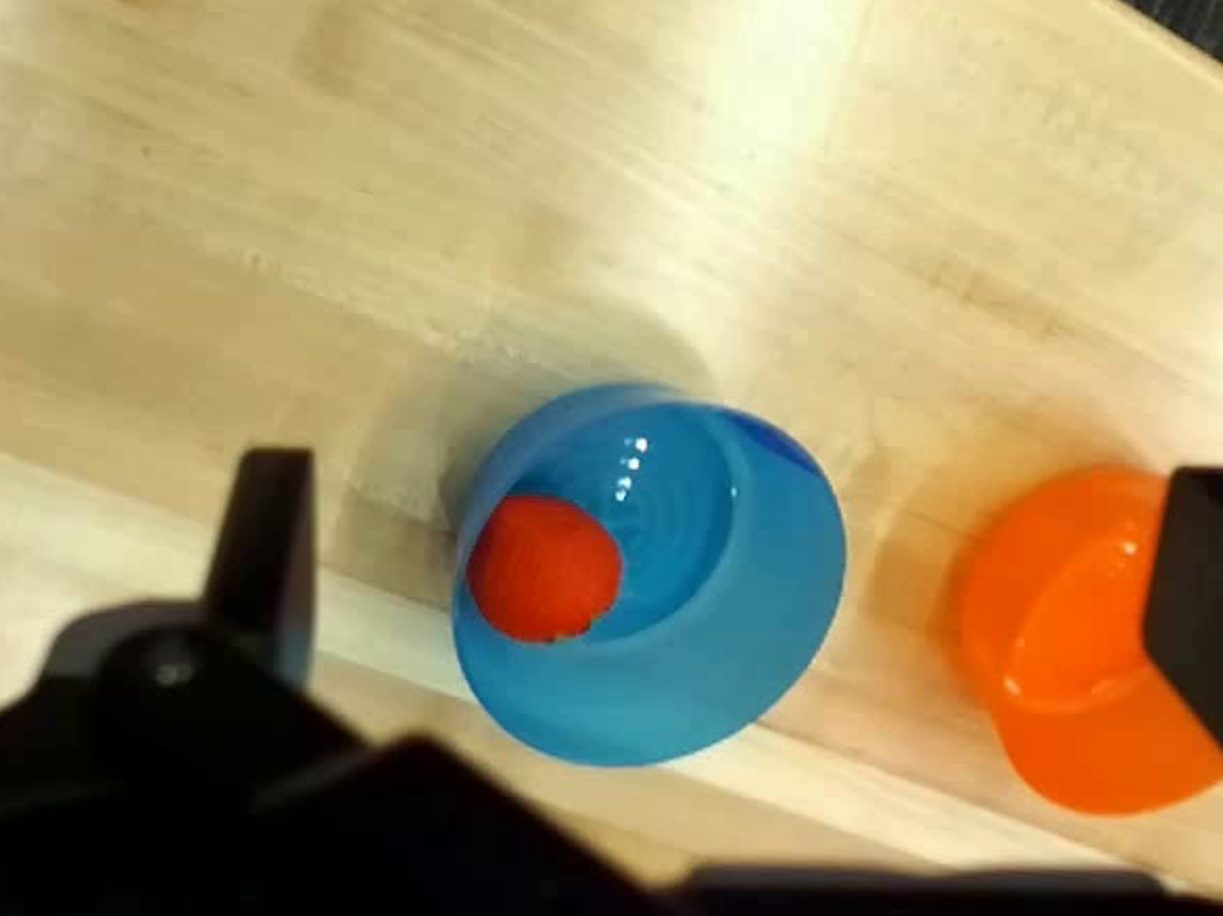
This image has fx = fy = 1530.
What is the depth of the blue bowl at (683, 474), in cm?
46.5
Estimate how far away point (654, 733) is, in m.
0.470
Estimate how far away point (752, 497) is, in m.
0.485
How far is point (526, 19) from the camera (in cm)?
42.5
